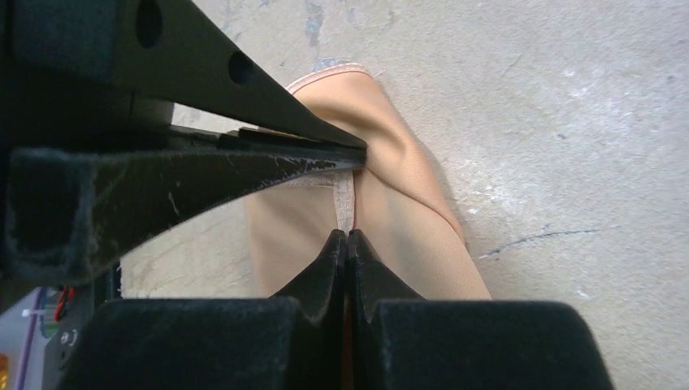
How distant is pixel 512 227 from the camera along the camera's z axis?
0.396 feet

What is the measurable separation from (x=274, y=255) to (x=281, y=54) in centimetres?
13.8

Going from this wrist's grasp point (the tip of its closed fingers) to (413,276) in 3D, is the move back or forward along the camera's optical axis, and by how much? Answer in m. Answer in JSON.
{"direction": "back", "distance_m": 0.018}

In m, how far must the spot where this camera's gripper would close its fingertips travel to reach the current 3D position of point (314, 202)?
0.026

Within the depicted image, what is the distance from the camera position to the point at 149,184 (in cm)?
6.7

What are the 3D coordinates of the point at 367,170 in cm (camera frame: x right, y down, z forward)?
(0.7, -1.4, 15.6)

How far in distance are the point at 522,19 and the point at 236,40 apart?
0.217 metres

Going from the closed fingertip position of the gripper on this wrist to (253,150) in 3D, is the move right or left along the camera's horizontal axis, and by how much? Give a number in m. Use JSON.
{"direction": "left", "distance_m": 0.027}

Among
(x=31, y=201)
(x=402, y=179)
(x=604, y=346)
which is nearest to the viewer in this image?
(x=31, y=201)

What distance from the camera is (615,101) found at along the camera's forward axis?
0.111 metres

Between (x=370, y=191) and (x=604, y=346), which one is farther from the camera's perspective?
(x=370, y=191)

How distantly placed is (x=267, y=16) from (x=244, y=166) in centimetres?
20.4

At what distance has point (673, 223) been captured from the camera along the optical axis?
0.314 ft

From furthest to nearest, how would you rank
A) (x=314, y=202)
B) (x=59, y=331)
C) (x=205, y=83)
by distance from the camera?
1. (x=59, y=331)
2. (x=314, y=202)
3. (x=205, y=83)

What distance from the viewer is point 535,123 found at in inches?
4.90

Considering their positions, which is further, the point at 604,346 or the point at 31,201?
the point at 604,346

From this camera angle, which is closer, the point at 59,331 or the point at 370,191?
the point at 370,191

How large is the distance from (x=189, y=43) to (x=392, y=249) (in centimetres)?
10.0

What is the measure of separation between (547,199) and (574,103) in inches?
1.35

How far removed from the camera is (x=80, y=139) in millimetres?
67

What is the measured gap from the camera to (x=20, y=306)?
16.12 inches

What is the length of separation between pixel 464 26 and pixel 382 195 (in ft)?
0.269

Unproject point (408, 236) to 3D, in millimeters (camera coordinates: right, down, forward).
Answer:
(22, 13, 136)

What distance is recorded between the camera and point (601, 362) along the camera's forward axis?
3.1cm

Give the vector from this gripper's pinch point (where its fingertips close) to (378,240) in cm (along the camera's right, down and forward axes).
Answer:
(1.3, 0.1, -0.4)

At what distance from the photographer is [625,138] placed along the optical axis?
10.7 cm

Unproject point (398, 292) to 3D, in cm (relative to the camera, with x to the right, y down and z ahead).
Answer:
(1.1, 2.1, 8.2)
